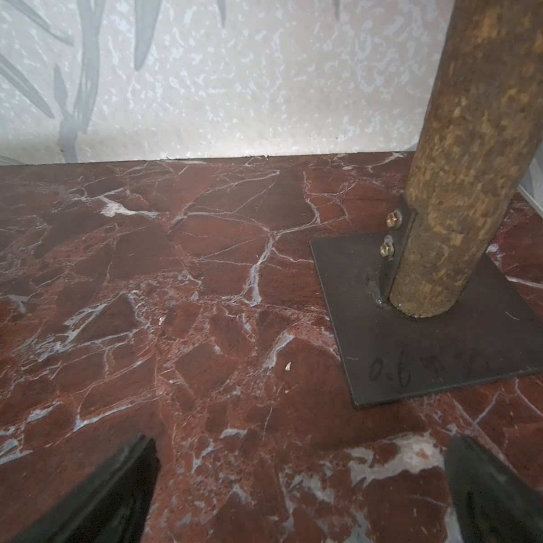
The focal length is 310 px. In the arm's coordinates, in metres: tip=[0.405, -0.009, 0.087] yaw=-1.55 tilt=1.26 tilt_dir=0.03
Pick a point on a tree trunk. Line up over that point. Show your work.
Tree trunk: pixel (472, 164)
Where the gripper would land: (308, 507)
Gap right in the picture ≈ 0.078 m
Gap up in the picture ≈ 0.099 m
Picture right, in the arm's axes = (cos(yaw), sin(yaw)) = (cos(-1.55), sin(-1.55)) = (0.021, -1.000)
Picture up, in the arm's axes = (-sin(yaw), cos(yaw)) = (1.000, 0.021)
Move = gap right × picture right + gap up × picture up = 0.078 × (0.021, -1.000) + 0.099 × (1.000, 0.021) = (0.101, -0.076) m
Goal = tip + move = (0.405, -0.009) + (0.101, -0.076) = (0.506, -0.085) m
Length of the move = √(0.101² + (-0.076)²) = 0.126 m
Lined up already (within 0.02 m)? 0.126 ≥ 0.02, so no
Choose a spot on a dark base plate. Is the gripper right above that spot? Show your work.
Dark base plate: pixel (439, 339)
Where the gripper would land: (308, 507)
Gap right in the picture ≈ 0.090 m
Gap up in the picture ≈ 0.088 m
Picture right, in the arm's axes = (cos(yaw), sin(yaw)) = (cos(-1.55), sin(-1.55)) = (0.021, -1.000)
Picture up, in the arm's axes = (-sin(yaw), cos(yaw)) = (1.000, 0.021)
Move = gap right × picture right + gap up × picture up = 0.090 × (0.021, -1.000) + 0.088 × (1.000, 0.021) = (0.090, -0.088) m
Goal = tip + move = (0.405, -0.009) + (0.090, -0.088) = (0.495, -0.097) m
Length of the move = √(0.090² + (-0.088)²) = 0.126 m
Lined up (within 0.02 m)? 0.126 ≥ 0.02, so no
